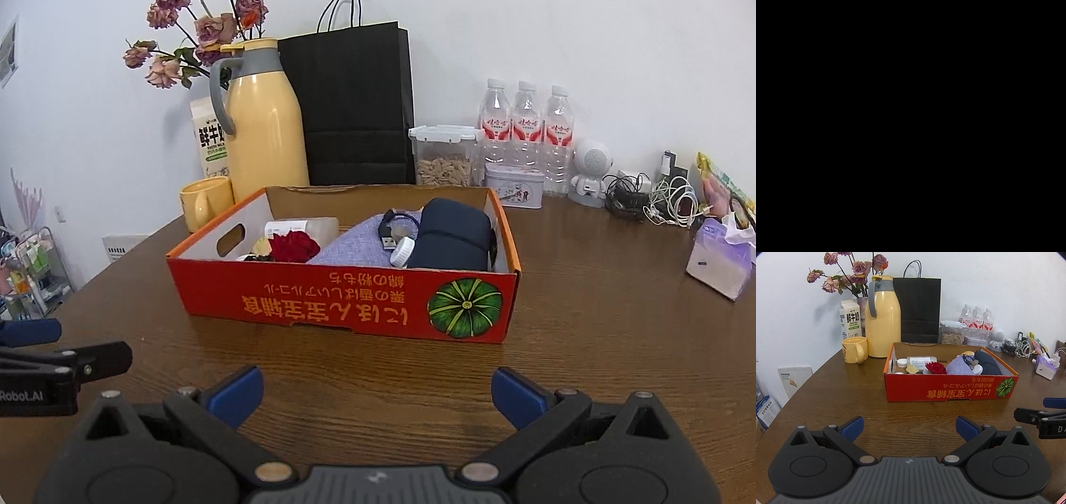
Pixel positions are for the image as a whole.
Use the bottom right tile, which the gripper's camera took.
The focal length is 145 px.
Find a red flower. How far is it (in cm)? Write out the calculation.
Location: (935, 368)
Edge pixels: (925, 367), (946, 368)
Size in the image = √((946 - 925)² + (368 - 367)²) = 21 px
Real size ≈ 5.0 cm
Distance = focal length × real size / size in the image = 145 × 5.0 / 21 = 34.5 cm
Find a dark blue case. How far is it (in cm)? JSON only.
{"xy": [987, 365], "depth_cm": 33.8}
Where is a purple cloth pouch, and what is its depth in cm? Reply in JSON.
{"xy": [958, 369], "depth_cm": 32.7}
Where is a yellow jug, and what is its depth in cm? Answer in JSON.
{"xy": [883, 324], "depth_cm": 47.3}
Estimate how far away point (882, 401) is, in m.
0.314
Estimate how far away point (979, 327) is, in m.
0.656
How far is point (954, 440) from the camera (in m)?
0.226
